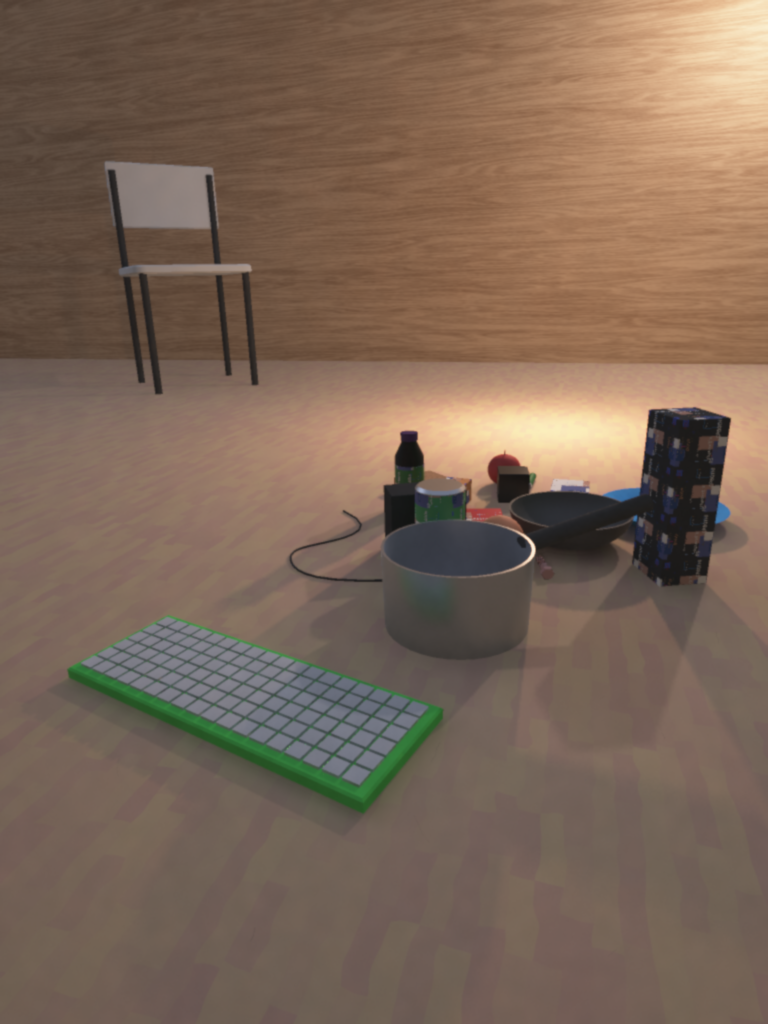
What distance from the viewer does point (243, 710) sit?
22.78 inches

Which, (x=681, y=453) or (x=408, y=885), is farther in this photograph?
(x=681, y=453)

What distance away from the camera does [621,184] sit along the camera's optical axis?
281.7cm

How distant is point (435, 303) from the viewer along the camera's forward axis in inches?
125.86

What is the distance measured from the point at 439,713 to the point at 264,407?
1.72 metres

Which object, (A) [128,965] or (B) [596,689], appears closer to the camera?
(A) [128,965]

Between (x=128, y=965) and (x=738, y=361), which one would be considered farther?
(x=738, y=361)

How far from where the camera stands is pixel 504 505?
114.6 cm

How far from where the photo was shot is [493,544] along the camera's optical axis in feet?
2.60

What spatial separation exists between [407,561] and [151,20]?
357.0 centimetres

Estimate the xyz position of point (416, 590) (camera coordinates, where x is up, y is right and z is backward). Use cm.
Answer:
(-8.0, 3.3, -66.8)

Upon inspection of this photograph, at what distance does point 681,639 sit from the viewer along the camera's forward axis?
2.320 feet

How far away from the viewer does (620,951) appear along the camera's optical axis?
1.248 ft

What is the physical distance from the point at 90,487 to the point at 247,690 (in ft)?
2.86

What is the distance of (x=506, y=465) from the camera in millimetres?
1226

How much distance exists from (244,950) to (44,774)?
24.7cm

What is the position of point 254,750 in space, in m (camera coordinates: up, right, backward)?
(-0.195, -0.106, -0.533)
